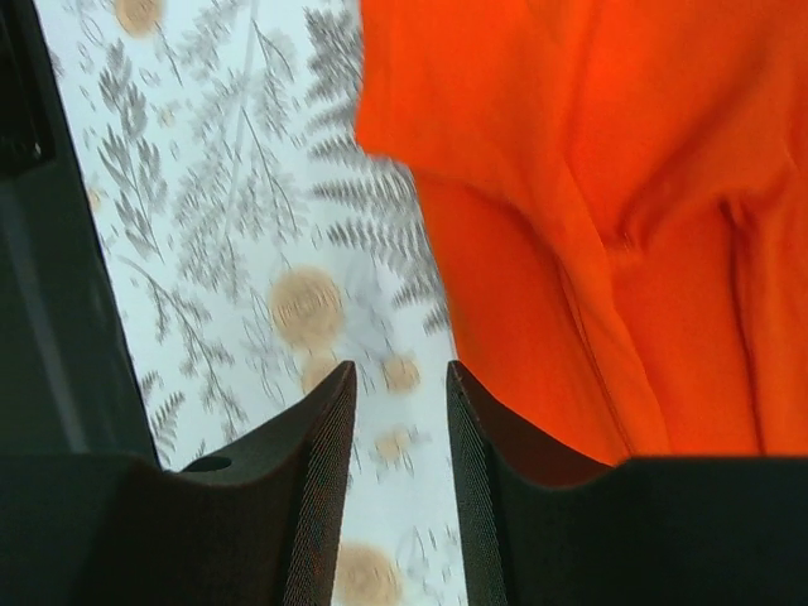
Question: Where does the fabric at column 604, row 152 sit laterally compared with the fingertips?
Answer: 8.1 centimeters right or so.

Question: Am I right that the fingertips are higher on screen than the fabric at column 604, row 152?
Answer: No.

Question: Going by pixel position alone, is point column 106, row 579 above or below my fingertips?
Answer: In the photo, point column 106, row 579 is below the fingertips.

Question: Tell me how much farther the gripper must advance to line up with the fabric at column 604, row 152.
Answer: The fabric at column 604, row 152: 9.4 centimeters.

